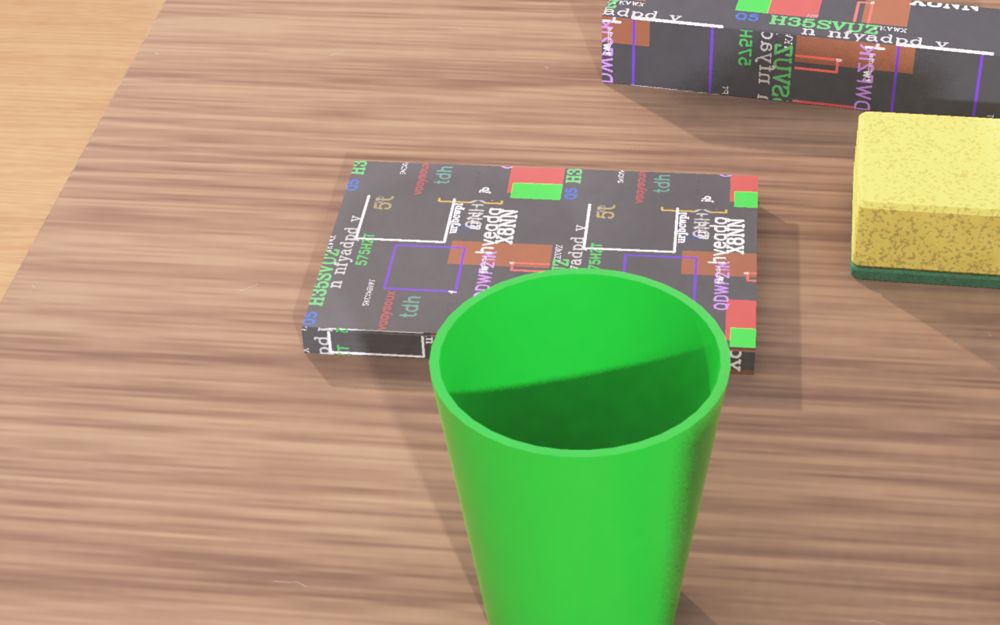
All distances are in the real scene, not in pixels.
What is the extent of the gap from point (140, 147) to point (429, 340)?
21.6cm

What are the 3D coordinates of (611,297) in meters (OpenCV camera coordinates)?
(0.036, -0.005, 0.613)

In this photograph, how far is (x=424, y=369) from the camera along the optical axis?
2.451 ft

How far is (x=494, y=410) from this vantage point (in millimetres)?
623

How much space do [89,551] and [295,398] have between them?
4.17 inches

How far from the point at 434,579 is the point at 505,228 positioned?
196 millimetres

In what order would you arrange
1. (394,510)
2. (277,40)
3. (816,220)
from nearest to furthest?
(394,510)
(816,220)
(277,40)

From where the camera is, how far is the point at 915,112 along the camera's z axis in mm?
885

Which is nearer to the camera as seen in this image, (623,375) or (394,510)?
(623,375)

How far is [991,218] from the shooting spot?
2.483ft

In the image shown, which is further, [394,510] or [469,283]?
[469,283]

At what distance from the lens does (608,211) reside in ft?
2.65

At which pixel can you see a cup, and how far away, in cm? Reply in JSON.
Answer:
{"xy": [580, 394], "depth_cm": 63.4}

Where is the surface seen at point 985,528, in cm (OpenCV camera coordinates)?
(17.2, 7.6, 66.7)

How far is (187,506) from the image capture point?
688 mm

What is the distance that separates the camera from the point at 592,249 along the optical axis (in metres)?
0.79

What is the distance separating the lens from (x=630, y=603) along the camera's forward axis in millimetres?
594

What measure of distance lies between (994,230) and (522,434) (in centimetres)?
24.0
